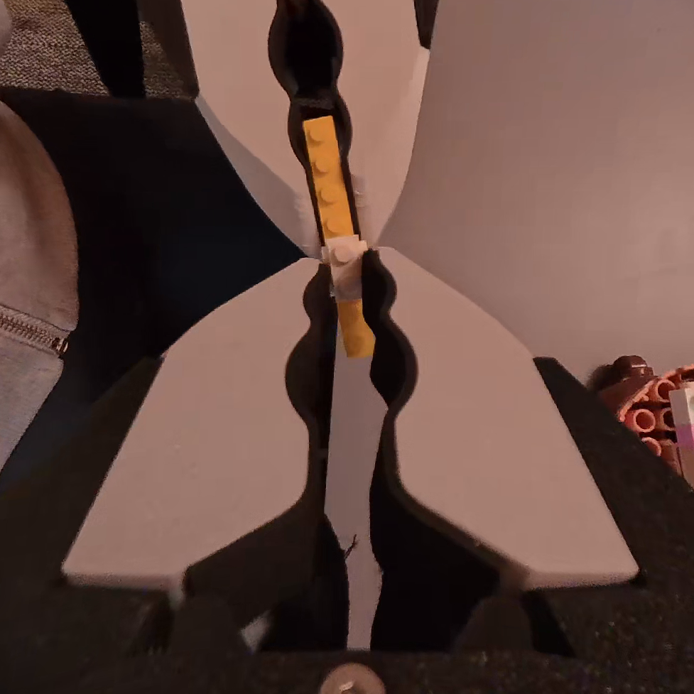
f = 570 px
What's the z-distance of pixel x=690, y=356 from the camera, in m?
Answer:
0.224
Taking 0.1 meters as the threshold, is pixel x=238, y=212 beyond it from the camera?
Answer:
yes
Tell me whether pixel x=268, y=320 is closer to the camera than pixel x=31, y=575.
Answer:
no
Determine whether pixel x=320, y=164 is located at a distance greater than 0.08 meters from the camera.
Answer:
yes
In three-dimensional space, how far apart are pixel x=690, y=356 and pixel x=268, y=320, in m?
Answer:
0.192
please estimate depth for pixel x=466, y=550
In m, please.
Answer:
0.067
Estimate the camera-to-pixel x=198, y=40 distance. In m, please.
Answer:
0.150
